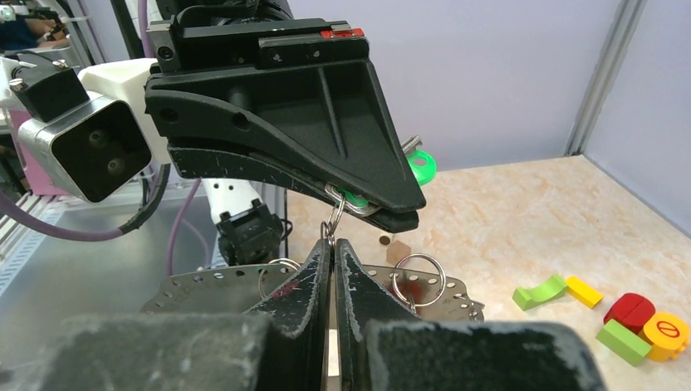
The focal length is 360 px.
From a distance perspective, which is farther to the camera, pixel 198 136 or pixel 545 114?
pixel 545 114

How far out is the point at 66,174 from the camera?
16.0cm

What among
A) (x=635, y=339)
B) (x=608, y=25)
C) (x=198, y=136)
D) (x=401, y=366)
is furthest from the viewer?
(x=608, y=25)

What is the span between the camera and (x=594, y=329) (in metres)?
0.500

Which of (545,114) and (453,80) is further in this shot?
(545,114)

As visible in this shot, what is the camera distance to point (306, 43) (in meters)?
0.156

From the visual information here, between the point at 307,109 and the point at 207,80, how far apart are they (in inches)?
1.74

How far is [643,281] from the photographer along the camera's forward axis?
1.842ft

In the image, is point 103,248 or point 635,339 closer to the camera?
point 635,339

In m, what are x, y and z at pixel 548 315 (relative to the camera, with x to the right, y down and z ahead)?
(0.296, 0.176, 0.520)

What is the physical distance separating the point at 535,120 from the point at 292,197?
0.597 metres

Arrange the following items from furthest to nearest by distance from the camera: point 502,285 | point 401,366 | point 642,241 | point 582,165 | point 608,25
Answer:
1. point 582,165
2. point 608,25
3. point 642,241
4. point 502,285
5. point 401,366

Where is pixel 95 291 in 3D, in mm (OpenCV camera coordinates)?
(-413, 159, 582)

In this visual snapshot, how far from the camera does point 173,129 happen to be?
15.8 cm

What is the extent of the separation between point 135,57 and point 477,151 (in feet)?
2.399

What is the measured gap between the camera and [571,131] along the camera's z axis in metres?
0.883

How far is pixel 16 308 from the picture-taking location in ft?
1.834

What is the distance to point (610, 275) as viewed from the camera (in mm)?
574

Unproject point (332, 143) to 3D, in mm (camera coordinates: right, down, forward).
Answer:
(-5, -22, 151)

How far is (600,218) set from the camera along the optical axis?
679 millimetres

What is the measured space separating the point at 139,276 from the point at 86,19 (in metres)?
0.436

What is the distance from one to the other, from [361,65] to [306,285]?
112mm

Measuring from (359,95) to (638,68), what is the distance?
82.8 cm
